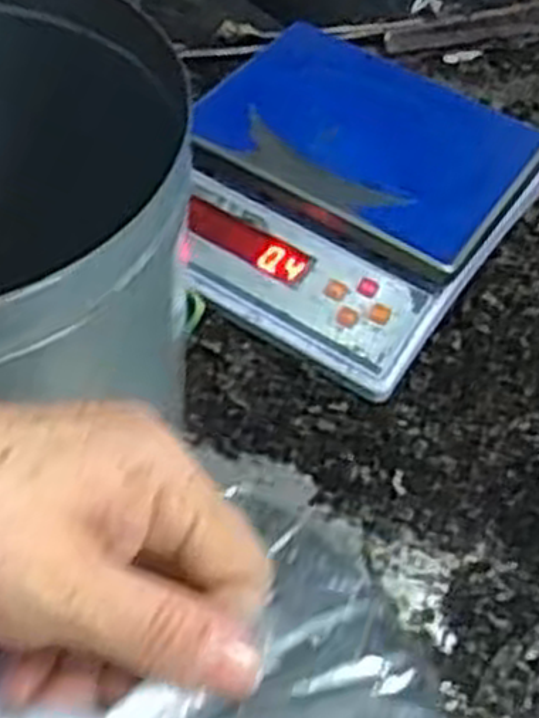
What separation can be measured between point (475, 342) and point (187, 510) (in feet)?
2.063

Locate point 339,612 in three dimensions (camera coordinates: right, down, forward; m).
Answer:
(0.021, 0.074, 0.338)

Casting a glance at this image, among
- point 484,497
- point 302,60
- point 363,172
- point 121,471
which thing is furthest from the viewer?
point 302,60

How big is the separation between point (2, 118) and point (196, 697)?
329 millimetres

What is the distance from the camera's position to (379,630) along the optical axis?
1.103ft

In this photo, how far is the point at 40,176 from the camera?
55.1 centimetres

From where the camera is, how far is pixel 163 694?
12.03 inches

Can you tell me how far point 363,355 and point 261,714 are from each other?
55.1cm

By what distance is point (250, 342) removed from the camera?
869mm

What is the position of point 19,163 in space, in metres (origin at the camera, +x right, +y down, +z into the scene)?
(-0.125, -0.097, 0.550)

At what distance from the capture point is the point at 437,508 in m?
0.819

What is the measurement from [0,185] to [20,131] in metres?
0.033

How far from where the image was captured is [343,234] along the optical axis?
34.56 inches

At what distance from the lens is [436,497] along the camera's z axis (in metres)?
0.822

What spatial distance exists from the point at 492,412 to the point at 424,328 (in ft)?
0.274

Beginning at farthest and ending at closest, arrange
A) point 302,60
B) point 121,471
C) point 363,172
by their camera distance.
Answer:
point 302,60
point 363,172
point 121,471

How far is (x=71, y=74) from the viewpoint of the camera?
1.683 feet

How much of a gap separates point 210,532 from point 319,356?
551mm

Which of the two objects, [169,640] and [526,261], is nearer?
[169,640]

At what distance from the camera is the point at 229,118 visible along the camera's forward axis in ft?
3.100

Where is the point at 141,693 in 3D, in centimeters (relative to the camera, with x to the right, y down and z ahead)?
(-3.3, 8.5, 30.4)

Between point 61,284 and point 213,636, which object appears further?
point 61,284

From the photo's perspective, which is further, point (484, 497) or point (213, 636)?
point (484, 497)
